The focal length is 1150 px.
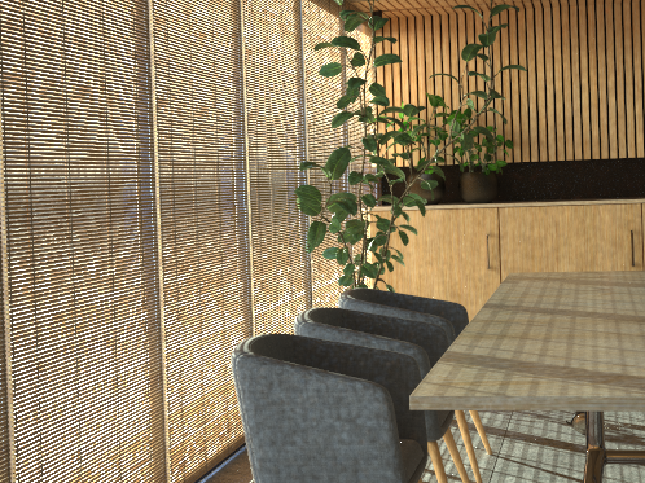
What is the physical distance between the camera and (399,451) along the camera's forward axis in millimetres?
3970

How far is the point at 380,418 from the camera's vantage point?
394cm

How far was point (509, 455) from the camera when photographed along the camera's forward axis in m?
6.28

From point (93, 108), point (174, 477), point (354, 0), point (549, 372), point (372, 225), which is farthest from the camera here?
point (372, 225)

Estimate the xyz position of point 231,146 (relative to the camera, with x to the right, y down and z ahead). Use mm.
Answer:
(-542, -563, 6822)

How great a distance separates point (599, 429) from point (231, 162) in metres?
3.30

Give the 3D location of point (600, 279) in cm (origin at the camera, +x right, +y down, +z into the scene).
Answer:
(154, 21, 636)

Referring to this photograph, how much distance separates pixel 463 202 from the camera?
11052 mm

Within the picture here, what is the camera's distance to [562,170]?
1082cm

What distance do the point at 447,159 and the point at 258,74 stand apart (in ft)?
13.4

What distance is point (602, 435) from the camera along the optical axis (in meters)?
3.77

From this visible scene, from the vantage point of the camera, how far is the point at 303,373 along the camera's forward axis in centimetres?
401

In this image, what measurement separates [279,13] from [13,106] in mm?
3756

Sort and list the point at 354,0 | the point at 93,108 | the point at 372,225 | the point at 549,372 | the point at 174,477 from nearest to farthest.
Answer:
the point at 549,372
the point at 93,108
the point at 174,477
the point at 354,0
the point at 372,225

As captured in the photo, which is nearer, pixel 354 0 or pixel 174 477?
pixel 174 477

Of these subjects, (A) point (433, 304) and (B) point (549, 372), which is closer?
(B) point (549, 372)

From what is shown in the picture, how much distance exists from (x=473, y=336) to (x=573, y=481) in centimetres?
176

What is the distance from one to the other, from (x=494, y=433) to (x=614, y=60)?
5.06 m

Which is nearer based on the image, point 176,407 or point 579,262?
point 176,407

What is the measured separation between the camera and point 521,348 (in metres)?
3.94

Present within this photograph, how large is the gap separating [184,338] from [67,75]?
1.70 m

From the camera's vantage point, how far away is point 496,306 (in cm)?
524

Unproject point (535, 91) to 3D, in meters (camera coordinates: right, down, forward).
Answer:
(1.99, -1.40, 10.64)
